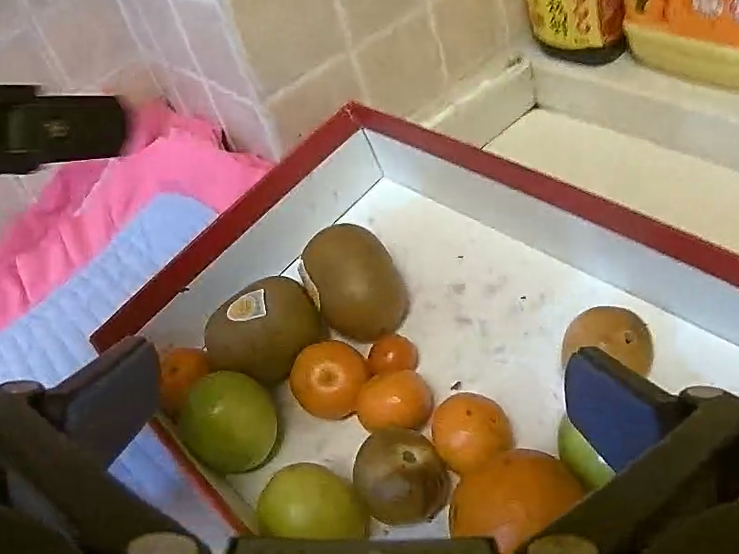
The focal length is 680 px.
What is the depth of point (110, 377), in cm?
10.1
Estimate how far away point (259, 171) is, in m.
0.462
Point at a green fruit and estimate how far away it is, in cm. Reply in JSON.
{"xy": [228, 416], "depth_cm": 32.4}
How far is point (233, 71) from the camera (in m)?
0.437
